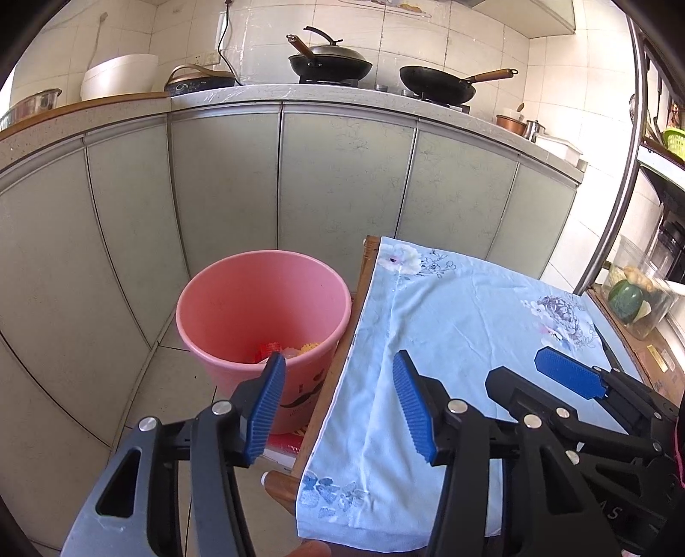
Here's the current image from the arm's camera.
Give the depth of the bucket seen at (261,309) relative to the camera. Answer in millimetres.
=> 438mm
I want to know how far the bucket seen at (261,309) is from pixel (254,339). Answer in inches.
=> 2.4in
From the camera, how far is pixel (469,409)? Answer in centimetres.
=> 7.3cm
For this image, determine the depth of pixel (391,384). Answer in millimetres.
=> 249mm
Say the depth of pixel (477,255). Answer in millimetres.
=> 923mm
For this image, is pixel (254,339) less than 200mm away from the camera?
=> no
